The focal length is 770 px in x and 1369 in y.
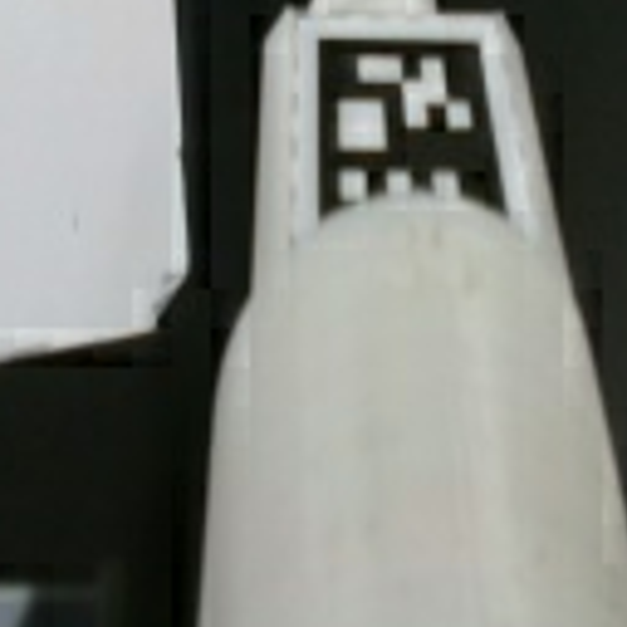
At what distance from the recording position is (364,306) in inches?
2.60

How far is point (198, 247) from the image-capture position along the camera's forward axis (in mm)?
122

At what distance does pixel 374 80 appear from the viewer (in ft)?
0.271

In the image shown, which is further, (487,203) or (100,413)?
(100,413)

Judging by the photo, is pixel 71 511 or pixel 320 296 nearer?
pixel 320 296

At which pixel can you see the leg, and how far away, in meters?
[409,438], 0.060 meters

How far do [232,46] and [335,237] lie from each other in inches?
2.84

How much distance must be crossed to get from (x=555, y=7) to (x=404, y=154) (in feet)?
0.248

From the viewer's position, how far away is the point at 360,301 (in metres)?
0.066

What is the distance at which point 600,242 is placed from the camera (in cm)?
12.3

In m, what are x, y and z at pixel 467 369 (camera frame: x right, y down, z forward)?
(0.013, 0.003, 0.063)

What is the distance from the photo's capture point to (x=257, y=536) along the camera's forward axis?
0.063m

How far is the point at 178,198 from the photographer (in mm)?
125

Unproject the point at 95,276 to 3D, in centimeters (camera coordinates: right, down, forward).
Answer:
(-3.3, -0.3, 11.9)

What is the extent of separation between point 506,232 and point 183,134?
0.072 m

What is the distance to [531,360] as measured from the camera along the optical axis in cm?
6.5

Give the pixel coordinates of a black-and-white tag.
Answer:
[394,124]

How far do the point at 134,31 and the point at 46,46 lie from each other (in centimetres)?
1.5
